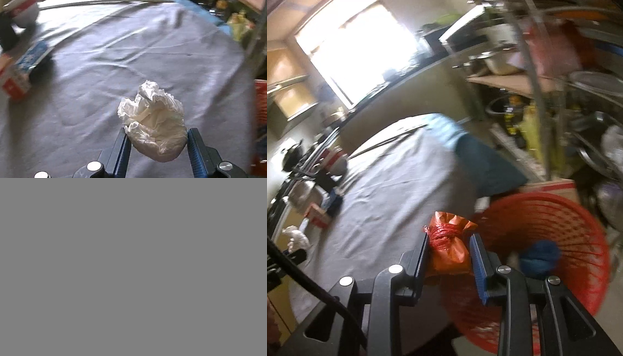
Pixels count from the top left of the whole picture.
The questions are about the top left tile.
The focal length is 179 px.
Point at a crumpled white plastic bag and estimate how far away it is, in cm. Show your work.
Position in the image: (153, 123)
Endpoints: (131, 142), (181, 103)
Span in the image = √((181 − 131)² + (142 − 103)²) = 63 px
True span ≈ 4.1 cm
Distance = focal length × true span / span in the image = 179 × 4.1 / 63 = 11.6 cm
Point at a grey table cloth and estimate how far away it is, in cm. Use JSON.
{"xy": [99, 68], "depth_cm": 31.5}
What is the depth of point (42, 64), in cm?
30.6
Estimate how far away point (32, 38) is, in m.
0.395
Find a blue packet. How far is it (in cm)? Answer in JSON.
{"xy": [33, 56], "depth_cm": 29.0}
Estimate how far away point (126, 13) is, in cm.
43.4
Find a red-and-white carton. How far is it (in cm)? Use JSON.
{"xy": [12, 80], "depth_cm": 24.1}
